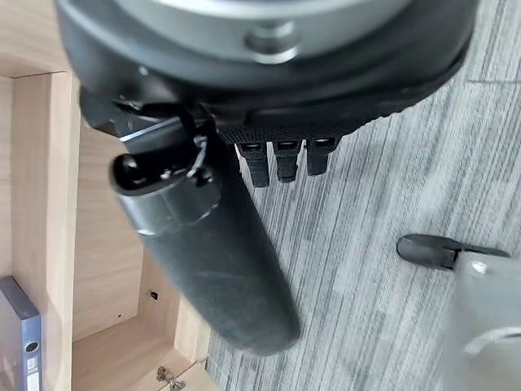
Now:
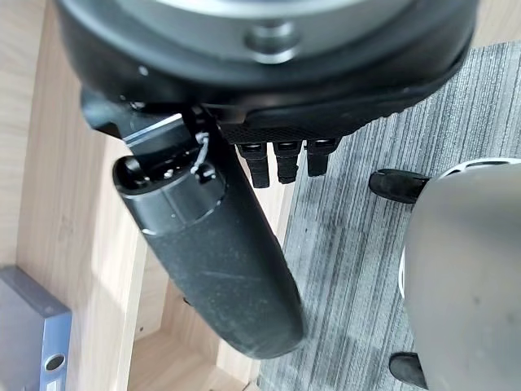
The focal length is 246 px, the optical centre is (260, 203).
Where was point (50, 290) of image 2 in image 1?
[29, 298]
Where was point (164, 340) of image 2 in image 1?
[137, 325]
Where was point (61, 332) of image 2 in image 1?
[34, 328]
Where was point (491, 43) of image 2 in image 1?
hidden
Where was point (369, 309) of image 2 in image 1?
hidden
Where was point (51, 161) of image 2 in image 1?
[22, 211]
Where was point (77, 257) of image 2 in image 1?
[40, 280]
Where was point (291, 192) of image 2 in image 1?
hidden
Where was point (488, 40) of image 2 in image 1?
hidden
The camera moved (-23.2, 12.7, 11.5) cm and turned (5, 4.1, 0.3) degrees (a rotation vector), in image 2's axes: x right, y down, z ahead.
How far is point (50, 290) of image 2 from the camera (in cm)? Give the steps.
Same point in image 1: (29, 298)
Lens distortion: small
With the camera's turn undone = (29, 298) rotated by (-5, -4.1, -0.3) degrees = (-17, 334)
Shift in x = -17 − 50 = -67 px
Pixels from centre = -17 − 260 = -277 px
Depth = (focal length × move right − pixels from centre × move ahead) ÷ shift = (246 × (-23.2) − (-277) × 11.5) ÷ (-67) = (-5707.2 − (-3185.5)) ÷ (-67) = -2521.7 ÷ (-67) = 37.6 cm
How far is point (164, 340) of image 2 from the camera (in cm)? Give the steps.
Same point in image 1: (137, 325)
Lens distortion: small
With the camera's turn undone = (137, 325) rotated by (-5, -4.1, -0.3) degrees = (108, 360)
Shift in x = 108 − 164 = -56 px
Pixels from centre = 108 − 260 = -152 px
Depth = (focal length × move right − pixels from centre × move ahead) ÷ shift = (246 × (-23.2) − (-152) × 11.5) ÷ (-56) = (-5707.2 − (-1748)) ÷ (-56) = -3959.2 ÷ (-56) = 70.7 cm
